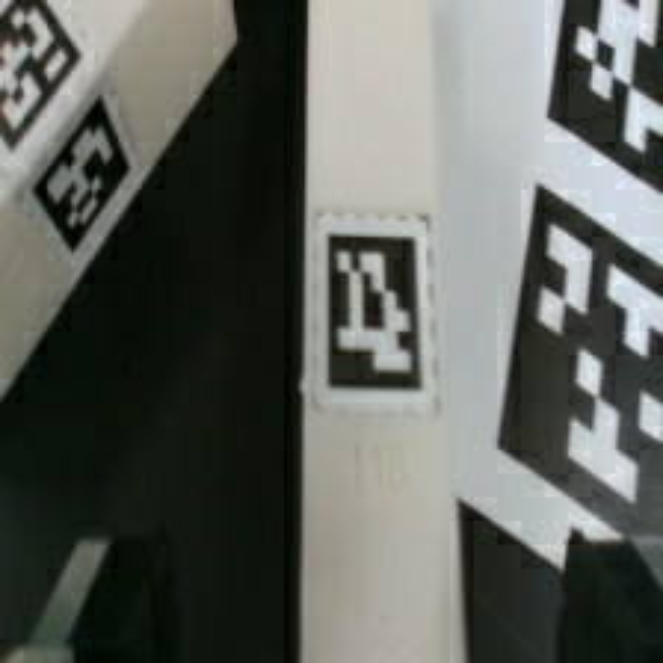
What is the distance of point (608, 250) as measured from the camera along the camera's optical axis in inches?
5.32

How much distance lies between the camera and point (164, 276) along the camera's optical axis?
0.425ft

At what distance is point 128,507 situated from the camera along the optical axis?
117 mm

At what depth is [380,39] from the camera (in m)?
0.11

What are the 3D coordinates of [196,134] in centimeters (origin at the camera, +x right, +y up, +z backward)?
(-4.1, 3.2, -13.9)

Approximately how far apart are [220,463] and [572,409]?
0.305 ft

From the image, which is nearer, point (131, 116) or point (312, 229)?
point (312, 229)

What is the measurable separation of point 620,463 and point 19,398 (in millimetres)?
157

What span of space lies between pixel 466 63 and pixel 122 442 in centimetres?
11.7

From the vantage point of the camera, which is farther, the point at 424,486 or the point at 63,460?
the point at 63,460

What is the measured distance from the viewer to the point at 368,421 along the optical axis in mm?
93

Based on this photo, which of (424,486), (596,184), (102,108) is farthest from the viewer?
(596,184)

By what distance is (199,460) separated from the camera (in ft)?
0.39

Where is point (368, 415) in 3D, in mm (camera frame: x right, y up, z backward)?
(6, -10, -94)

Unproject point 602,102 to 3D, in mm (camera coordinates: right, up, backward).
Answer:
(82, 39, -145)

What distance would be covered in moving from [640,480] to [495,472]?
0.04 meters

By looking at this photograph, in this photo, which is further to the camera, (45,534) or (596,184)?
(596,184)

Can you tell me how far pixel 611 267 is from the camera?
0.440 feet

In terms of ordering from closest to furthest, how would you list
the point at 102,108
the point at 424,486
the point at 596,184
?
1. the point at 424,486
2. the point at 102,108
3. the point at 596,184

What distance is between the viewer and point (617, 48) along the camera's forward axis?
0.15 metres

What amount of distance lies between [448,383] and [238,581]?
6.1cm

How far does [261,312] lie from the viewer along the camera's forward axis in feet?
0.42

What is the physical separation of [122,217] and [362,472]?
0.277ft
